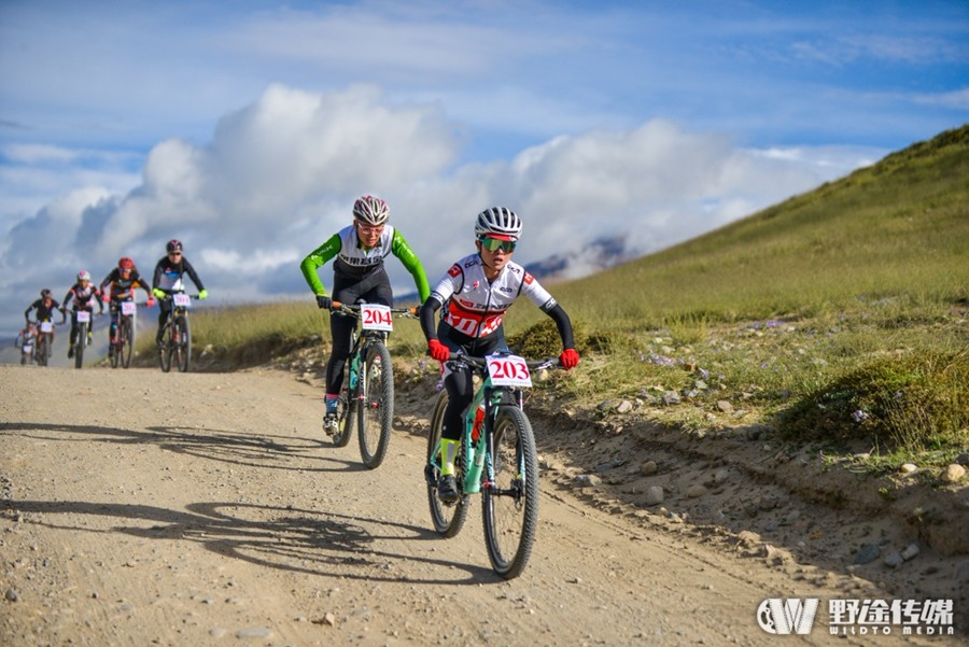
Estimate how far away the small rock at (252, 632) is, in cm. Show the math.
Edge pixels: (236, 632), (272, 633)
Real size ~ 20.5 cm
Apparent size = sqrt((272 - 236)**2 + (633 - 632)**2) = 36 px
Focal length ~ 940 px
Distance from the camera = focal length * real size / apparent size = 940 * 20.5 / 36 = 535.3 cm
